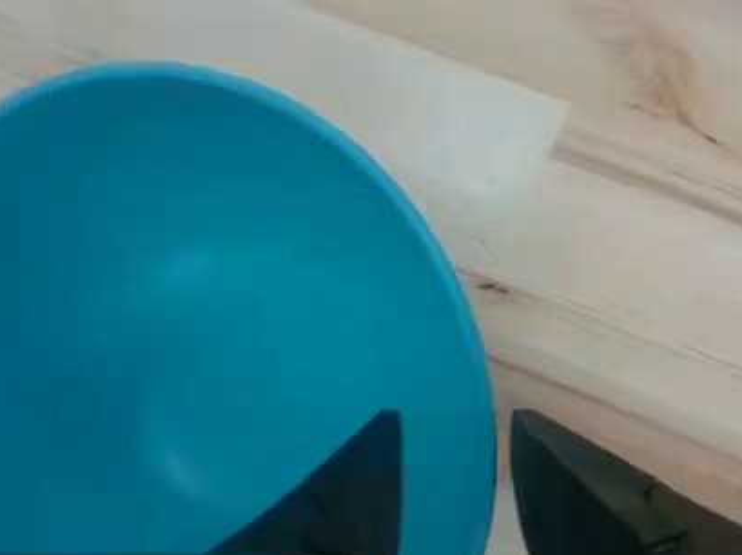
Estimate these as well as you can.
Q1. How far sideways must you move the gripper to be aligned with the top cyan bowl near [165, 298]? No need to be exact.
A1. 8 centimetres left.

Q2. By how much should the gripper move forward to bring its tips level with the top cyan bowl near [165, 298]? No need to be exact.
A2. 7 centimetres.

